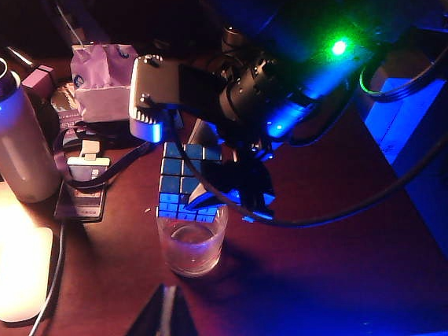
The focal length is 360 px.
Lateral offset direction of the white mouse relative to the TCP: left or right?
Left.
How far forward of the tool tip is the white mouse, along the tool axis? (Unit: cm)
21.5cm.
